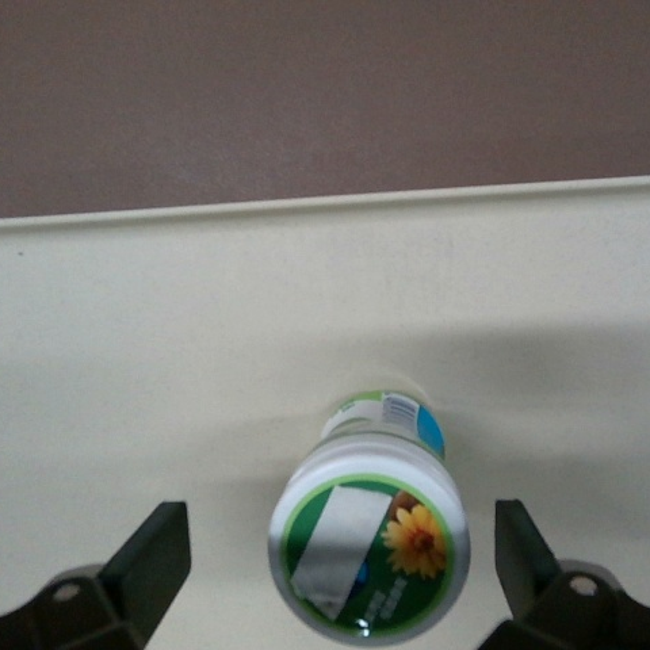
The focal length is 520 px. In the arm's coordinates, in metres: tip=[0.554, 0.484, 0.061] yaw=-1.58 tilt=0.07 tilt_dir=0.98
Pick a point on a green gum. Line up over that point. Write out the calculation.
Green gum: at (369, 549)
Going straight down, the gripper lands at: (344, 504)
Offset right in the image ~ 0.008 m
Offset up in the image ~ -0.004 m
Image right, in the arm's axes = (cos(yaw), sin(yaw)) = (cos(-1.58), sin(-1.58)) = (-0.009, -1.000)
Image up, in the arm's axes = (-sin(yaw), cos(yaw)) = (1.000, -0.009)
Move = offset right * image right + offset up * image up = 0.008 * (-0.009, -1.000) + (-0.004) * (1.000, -0.009) = (-0.004, -0.008) m
Goal = tip + move = (0.554, 0.484) + (-0.004, -0.008) = (0.550, 0.476) m
Distance to move = sqrt((-0.004)**2 + (-0.008)**2) = 0.009 m
Lined up already (within 0.02 m)? 0.009 < 0.02, so yes
